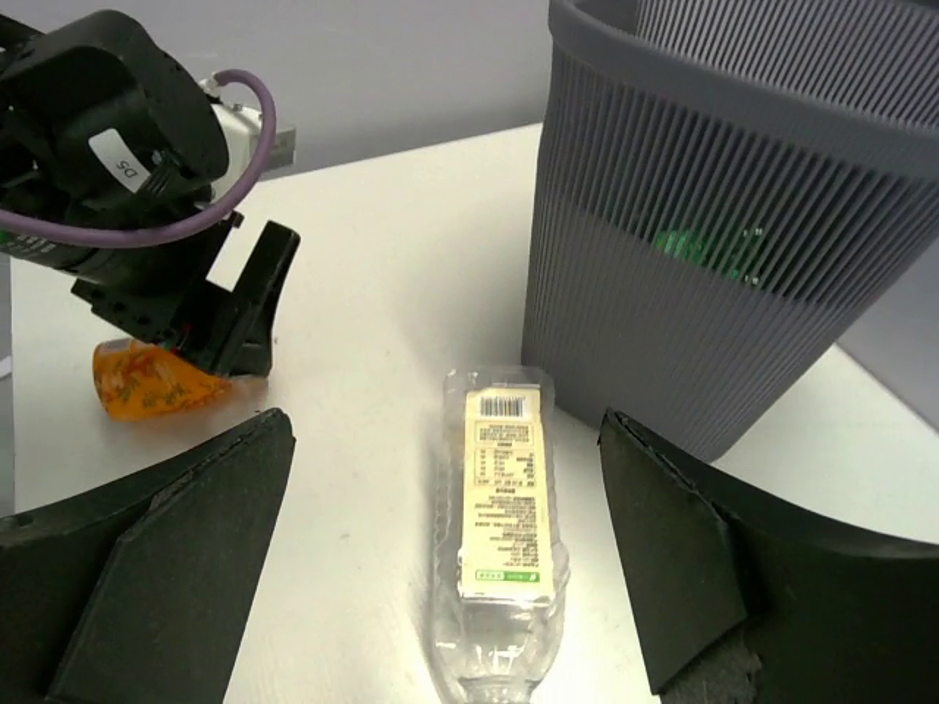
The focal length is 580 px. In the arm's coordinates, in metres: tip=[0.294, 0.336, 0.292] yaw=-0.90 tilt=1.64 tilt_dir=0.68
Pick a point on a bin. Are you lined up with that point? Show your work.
Bin: pixel (734, 264)
Where the gripper would land if it went straight down: (423, 691)
Offset right in the image ≈ 0.151 m
Offset up in the image ≈ 0.156 m
Image right, in the arm's axes = (cos(yaw), sin(yaw)) = (cos(-0.90), sin(-0.90)) = (0.622, -0.783)
Image up, in the arm's axes = (-sin(yaw), cos(yaw)) = (0.783, 0.622)
Move = offset right × image right + offset up × image up = 0.151 × (0.622, -0.783) + 0.156 × (0.783, 0.622) = (0.216, -0.021) m
New position = tip + move = (0.294, 0.336) + (0.216, -0.021) = (0.510, 0.315) m
Length of the move = √(0.216² + (-0.021)²) = 0.217 m
Lined up (within 0.02 m)? 0.217 ≥ 0.02, so no
